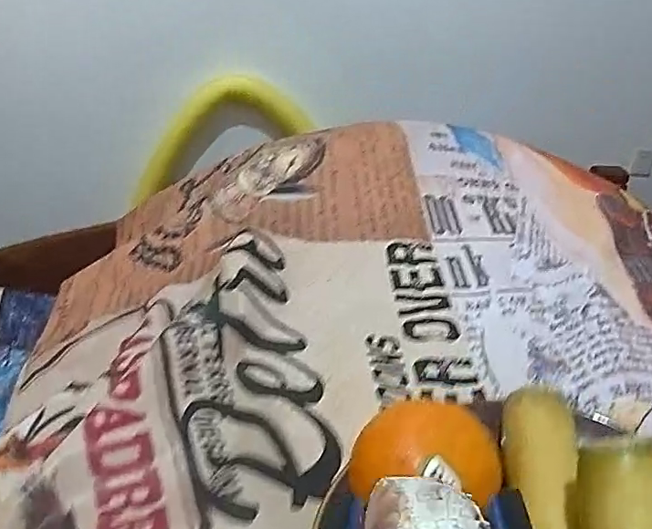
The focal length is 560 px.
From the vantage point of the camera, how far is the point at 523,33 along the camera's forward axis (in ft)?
4.47

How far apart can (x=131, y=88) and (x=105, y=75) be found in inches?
3.07

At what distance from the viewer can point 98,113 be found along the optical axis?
4.251ft

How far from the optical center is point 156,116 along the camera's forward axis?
1331 mm

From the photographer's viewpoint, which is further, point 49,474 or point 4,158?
point 4,158

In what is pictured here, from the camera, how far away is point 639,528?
15.5 cm

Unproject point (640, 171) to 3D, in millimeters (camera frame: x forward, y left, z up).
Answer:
(1640, -1016, 346)

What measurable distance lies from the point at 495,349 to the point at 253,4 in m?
1.15

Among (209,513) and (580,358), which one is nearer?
(209,513)

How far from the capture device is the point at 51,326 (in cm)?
52.3

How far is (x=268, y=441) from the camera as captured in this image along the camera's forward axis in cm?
28.7

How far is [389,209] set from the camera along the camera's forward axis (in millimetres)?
509

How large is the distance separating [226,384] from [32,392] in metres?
0.21

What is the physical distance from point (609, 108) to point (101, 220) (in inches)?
58.14

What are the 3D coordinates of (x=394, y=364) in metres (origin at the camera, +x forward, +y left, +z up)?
(0.354, -0.044, -0.064)

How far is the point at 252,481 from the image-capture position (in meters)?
0.26

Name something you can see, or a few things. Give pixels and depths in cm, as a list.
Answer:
- oranges (423,448): 20.8 cm

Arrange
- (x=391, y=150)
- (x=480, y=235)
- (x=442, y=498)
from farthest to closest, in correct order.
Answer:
(x=391, y=150)
(x=480, y=235)
(x=442, y=498)
